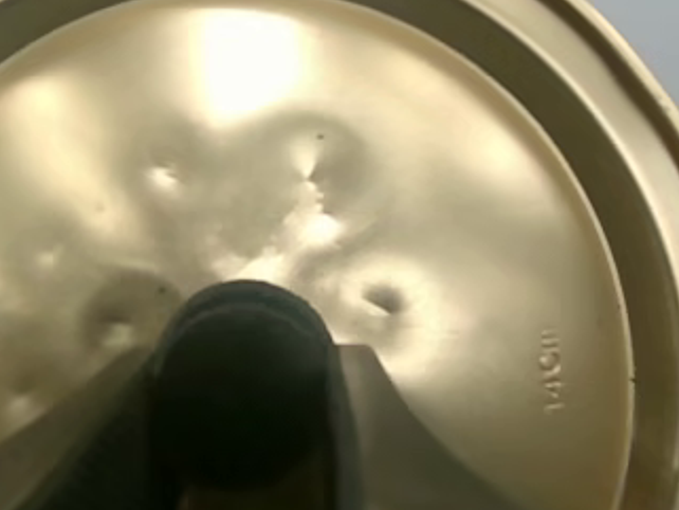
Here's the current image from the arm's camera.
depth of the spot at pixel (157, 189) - 15.0cm.
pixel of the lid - (284, 178)
